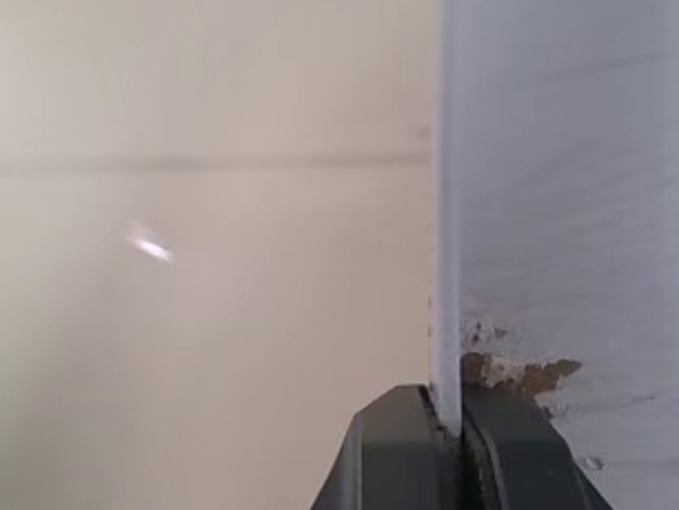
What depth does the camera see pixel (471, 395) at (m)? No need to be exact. Roughly 0.09 meters.
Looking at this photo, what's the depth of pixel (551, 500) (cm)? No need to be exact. Roughly 7 centimeters.
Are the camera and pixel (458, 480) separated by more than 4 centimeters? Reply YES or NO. YES.
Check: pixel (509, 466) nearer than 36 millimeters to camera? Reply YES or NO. NO.
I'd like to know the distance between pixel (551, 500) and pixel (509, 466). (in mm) Roughly 5 millimeters.
